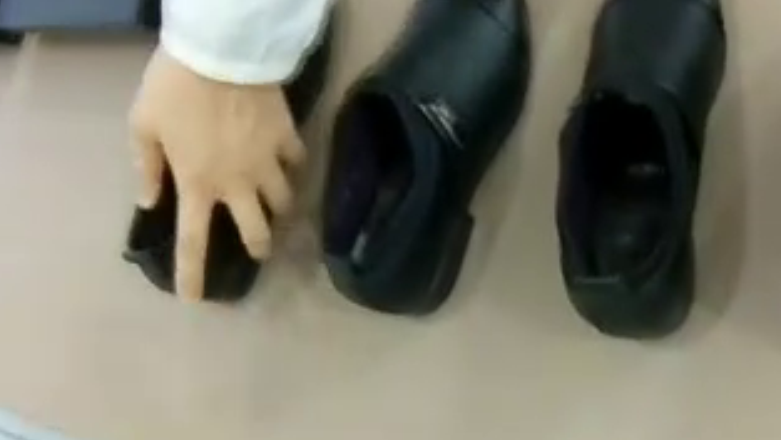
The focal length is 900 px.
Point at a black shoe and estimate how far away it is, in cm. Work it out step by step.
Pixel: (657, 50)
Endpoints: (568, 117), (701, 135)
Apparent size = sqrt((701 - 568)^2 + (135 - 117)^2) = 134 px
Actual size ≈ 7.3 cm
Depth = focal length * actual size / apparent size = 900 * 7.3 / 134 = 49.0 cm
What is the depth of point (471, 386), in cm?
56.4
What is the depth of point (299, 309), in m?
0.632
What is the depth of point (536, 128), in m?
0.590
